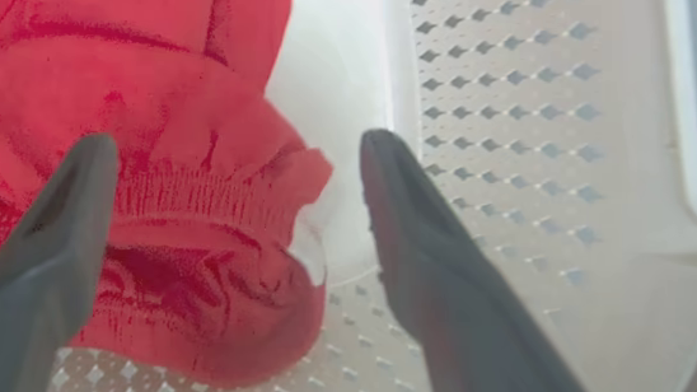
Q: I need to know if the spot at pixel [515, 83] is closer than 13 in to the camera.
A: yep
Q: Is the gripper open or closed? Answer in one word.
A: Open
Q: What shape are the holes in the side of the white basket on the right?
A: Small diamond shapes
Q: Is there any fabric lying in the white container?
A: Yes, there is
